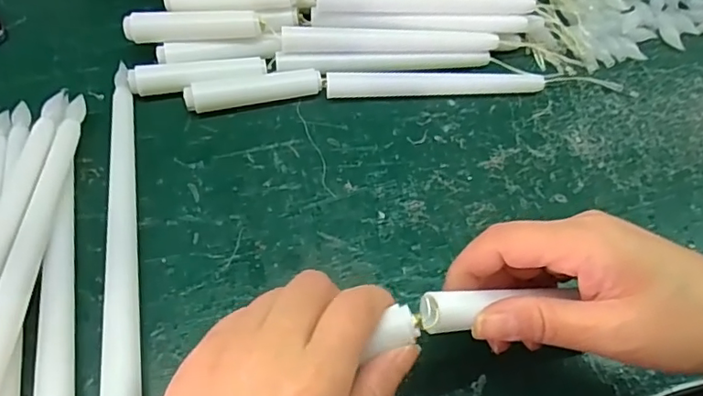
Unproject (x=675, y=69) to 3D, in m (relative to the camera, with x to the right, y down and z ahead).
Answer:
(0.236, -0.093, 0.404)

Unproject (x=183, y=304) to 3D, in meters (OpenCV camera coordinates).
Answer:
(-0.092, 0.058, 0.303)

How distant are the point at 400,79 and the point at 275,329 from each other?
0.223 metres

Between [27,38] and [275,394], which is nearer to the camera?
[275,394]

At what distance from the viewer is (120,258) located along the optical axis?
303 millimetres

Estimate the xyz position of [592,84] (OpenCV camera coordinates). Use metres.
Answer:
(0.171, -0.080, 0.393)

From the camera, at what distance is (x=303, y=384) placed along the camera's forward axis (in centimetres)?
18.7

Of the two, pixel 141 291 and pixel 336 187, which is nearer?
pixel 141 291

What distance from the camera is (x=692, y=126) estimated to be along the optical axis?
380 mm

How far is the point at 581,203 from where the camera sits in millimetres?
347

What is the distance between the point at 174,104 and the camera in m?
0.364

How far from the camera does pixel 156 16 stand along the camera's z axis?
0.363 m

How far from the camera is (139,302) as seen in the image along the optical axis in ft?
0.979

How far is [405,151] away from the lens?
35.8 centimetres

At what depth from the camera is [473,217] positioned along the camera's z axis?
33.8 cm

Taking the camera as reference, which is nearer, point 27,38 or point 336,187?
point 336,187

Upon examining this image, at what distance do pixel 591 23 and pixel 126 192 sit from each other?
0.342 meters

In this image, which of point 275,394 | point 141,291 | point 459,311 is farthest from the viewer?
point 141,291

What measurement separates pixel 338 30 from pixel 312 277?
20.9 cm

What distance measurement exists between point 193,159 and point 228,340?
0.552ft

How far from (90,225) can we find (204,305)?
8.8cm

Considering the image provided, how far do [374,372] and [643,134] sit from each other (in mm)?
272

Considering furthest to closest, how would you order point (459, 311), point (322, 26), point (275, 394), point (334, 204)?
point (322, 26) → point (334, 204) → point (459, 311) → point (275, 394)
